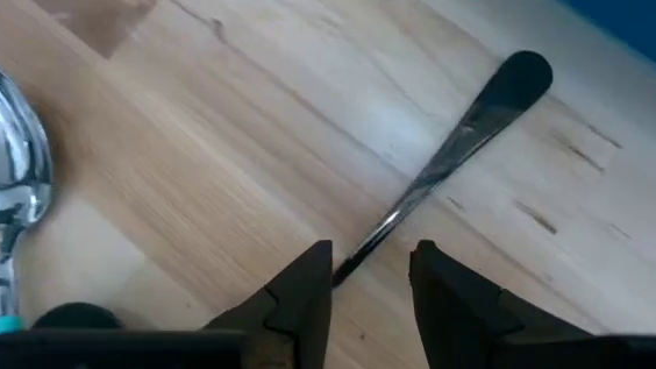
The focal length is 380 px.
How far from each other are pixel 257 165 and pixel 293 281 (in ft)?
0.22

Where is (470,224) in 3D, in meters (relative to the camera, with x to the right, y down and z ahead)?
(0.049, 0.014, 0.127)

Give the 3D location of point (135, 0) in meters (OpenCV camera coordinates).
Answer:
(-0.073, -0.070, 0.145)

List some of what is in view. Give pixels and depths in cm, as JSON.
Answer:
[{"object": "handle", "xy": [447, 156], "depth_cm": 12.9}]

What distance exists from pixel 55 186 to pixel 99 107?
0.109 feet

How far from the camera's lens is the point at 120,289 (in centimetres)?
13.3

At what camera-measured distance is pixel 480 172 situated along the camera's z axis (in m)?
0.13

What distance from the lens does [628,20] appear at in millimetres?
122

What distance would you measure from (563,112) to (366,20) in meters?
0.08

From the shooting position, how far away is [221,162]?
0.14 m

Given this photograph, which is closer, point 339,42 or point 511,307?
point 511,307

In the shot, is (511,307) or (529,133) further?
(529,133)

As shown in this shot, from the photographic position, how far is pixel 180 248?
133 mm

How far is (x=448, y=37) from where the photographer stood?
13.5cm

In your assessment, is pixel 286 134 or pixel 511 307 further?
pixel 286 134

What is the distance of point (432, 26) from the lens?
5.34 inches

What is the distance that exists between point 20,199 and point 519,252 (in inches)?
6.67

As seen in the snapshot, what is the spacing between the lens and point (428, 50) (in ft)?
0.44
